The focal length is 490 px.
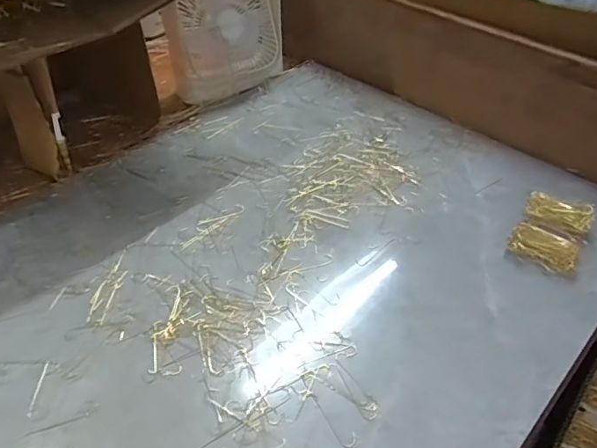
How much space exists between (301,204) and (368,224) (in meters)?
0.09

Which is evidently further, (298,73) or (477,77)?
(298,73)

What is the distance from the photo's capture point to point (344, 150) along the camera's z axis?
0.72 meters

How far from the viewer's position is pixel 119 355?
46.4 centimetres

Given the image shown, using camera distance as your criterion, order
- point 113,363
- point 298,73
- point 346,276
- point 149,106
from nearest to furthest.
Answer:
point 113,363, point 346,276, point 149,106, point 298,73

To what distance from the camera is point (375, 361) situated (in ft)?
1.49

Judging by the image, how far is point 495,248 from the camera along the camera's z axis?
571 millimetres

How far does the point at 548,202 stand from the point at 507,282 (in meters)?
0.13

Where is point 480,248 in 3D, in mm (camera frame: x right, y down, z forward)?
(213, 30, 571)

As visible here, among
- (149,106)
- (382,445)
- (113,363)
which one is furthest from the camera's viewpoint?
(149,106)

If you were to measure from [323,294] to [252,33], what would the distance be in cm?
53.9

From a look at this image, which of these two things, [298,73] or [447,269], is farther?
[298,73]

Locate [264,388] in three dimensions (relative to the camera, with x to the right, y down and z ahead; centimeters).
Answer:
(-3.0, 14.8, 43.6)

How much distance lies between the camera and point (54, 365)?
45.7cm

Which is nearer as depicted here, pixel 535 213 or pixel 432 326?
pixel 432 326

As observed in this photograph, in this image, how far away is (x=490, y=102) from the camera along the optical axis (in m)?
0.80

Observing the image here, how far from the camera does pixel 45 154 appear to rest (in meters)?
0.65

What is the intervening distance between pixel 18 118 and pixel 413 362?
0.54m

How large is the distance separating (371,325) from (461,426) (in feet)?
0.40

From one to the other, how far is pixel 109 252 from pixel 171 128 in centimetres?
26.5

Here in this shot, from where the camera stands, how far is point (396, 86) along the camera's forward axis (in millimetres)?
854

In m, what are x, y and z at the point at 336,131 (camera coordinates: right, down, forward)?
(0.058, -0.138, 0.750)

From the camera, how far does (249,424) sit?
41.0 cm
